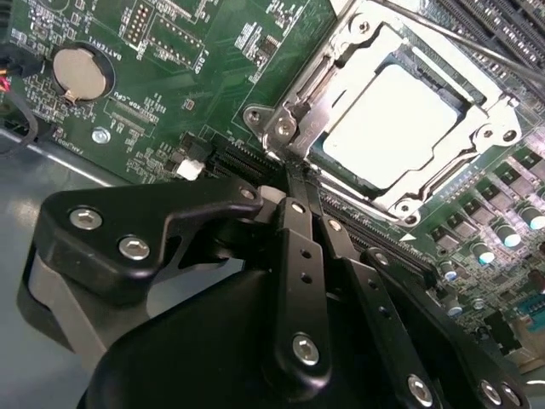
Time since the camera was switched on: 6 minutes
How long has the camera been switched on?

The camera has been on for 6 minutes.

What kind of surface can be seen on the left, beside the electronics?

A smooth grey surface

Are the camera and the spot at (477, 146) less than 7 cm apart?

No

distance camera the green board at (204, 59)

I'd estimate 13.1 cm.

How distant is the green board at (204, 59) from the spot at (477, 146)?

About 11.7 cm, straight-line.

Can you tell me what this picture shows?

A black robotic hand is reaching over a green circuit board with a processor socket, a round coin battery and many small components.

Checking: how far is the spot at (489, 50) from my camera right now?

I'd say 12.3 cm.

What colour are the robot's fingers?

The robot's fingers are mostly black.

